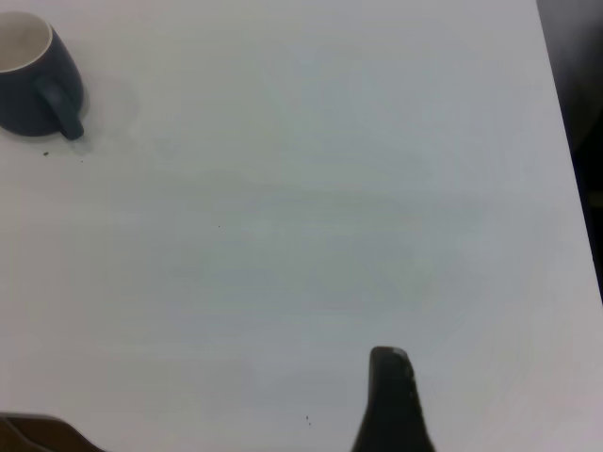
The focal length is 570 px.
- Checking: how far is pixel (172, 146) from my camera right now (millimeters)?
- 565mm
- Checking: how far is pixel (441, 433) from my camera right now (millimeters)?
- 440mm
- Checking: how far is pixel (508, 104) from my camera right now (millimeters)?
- 601mm
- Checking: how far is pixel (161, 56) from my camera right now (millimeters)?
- 621mm
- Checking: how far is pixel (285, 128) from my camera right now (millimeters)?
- 579mm
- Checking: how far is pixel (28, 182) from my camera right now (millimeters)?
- 540mm
